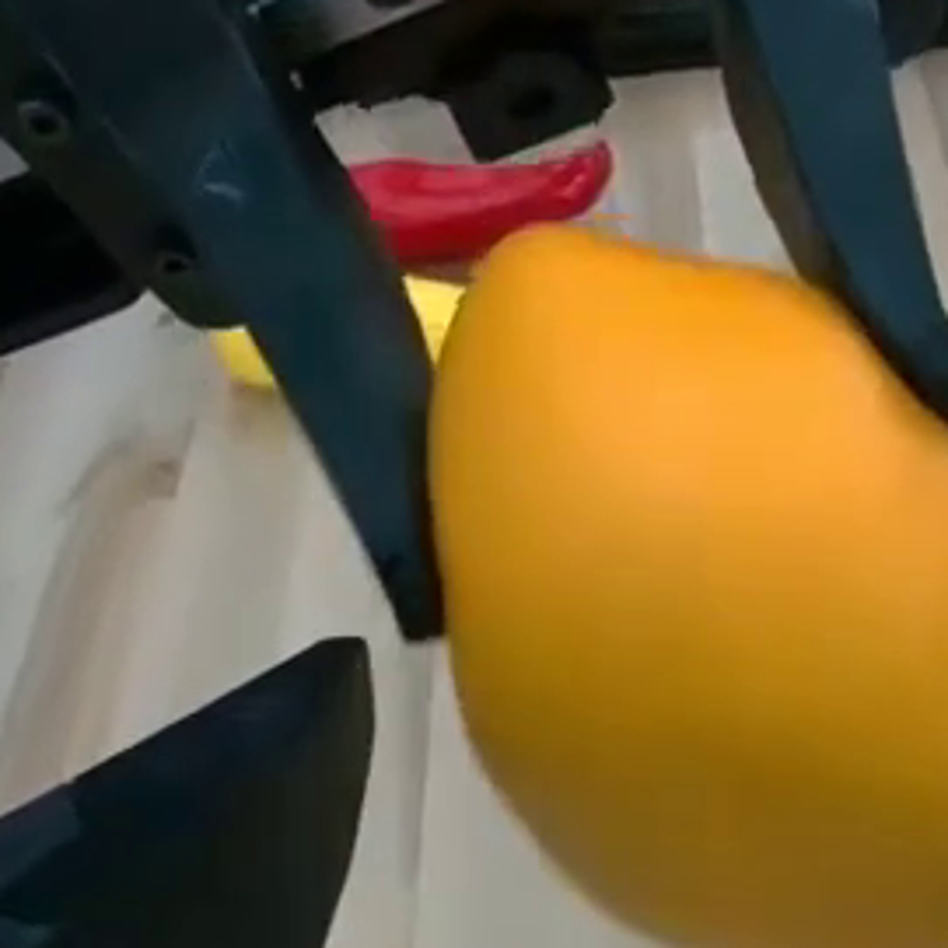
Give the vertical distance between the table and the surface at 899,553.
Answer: Measured up from the table, the surface at 899,553 is at 0.208 m.
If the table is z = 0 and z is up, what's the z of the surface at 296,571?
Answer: Relative to the table, the height of the surface at 296,571 is 0.000 m.
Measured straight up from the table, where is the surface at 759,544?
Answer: The surface at 759,544 is 0.211 m above the table.
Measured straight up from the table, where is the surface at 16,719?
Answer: The surface at 16,719 is 0.000 m above the table.
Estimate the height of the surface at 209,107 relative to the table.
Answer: The surface at 209,107 is 0.220 m above the table.
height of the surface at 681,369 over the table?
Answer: Measured up from the table, the surface at 681,369 is at 0.217 m.
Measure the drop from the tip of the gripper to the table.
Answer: The fingertips are 0.179 m off the table.
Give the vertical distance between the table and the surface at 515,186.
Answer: Relative to the table, the height of the surface at 515,186 is 0.027 m.
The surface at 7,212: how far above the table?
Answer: Relative to the table, the height of the surface at 7,212 is 0.186 m.
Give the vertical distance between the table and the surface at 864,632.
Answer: Relative to the table, the height of the surface at 864,632 is 0.206 m.
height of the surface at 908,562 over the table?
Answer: The surface at 908,562 is 0.208 m above the table.
